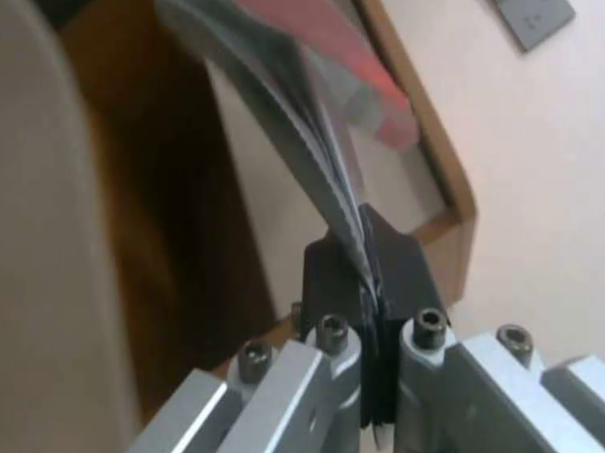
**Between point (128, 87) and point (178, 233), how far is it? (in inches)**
7.5 inches

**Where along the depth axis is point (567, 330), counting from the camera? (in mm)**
516 millimetres

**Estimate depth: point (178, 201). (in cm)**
70.8 centimetres

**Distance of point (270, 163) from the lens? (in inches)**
13.7 inches

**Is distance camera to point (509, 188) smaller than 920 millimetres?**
yes

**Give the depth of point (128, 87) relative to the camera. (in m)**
0.589 metres

